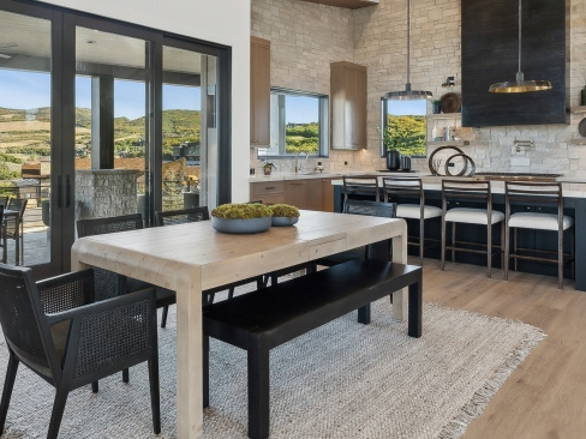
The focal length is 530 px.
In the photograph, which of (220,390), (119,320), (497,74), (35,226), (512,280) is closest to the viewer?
(119,320)

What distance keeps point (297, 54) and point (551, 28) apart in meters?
3.40

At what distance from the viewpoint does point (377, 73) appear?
341 inches

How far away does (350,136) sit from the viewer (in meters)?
8.38

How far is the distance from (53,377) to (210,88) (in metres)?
4.43

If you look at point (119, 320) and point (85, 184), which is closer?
point (119, 320)

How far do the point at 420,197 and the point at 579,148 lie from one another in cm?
369

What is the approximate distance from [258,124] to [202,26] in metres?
1.64

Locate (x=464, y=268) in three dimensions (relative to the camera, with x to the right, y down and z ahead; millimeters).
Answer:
(1632, 442, 5484)

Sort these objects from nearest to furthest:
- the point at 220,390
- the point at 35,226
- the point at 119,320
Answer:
1. the point at 119,320
2. the point at 220,390
3. the point at 35,226

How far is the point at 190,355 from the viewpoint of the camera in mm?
2042

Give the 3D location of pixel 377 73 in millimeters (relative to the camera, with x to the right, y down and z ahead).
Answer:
(1351, -2414, 8663)

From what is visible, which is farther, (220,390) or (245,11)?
(245,11)

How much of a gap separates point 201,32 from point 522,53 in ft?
15.1

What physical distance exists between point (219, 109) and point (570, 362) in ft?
13.5

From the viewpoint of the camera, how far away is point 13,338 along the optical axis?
1.97m

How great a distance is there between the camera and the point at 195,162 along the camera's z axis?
5.65 metres

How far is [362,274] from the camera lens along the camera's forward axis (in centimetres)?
315

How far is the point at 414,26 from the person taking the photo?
27.4ft

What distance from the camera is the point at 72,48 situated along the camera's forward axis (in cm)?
417

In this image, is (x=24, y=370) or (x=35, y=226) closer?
(x=24, y=370)

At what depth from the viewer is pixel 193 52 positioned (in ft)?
17.9

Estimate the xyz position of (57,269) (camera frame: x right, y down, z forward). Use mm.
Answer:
(-2027, 421, 4366)
